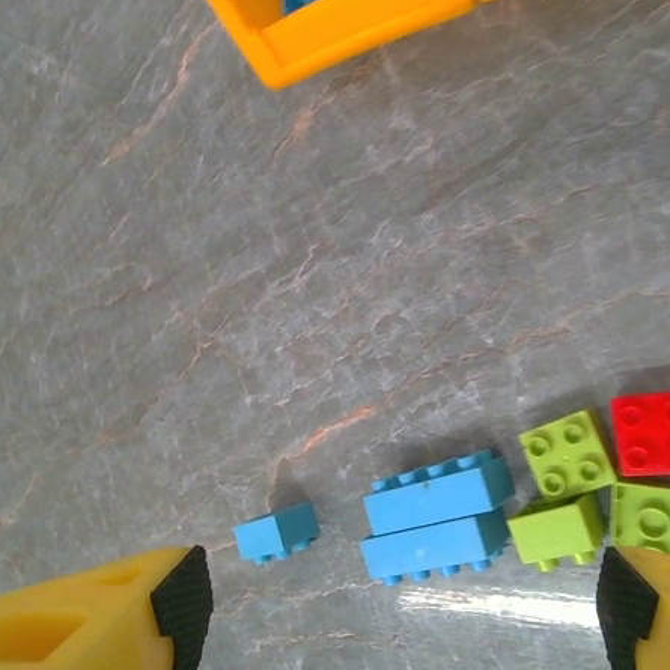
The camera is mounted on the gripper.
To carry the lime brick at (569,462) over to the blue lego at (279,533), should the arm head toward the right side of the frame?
no

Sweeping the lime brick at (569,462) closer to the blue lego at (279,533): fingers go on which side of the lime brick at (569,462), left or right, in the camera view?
right

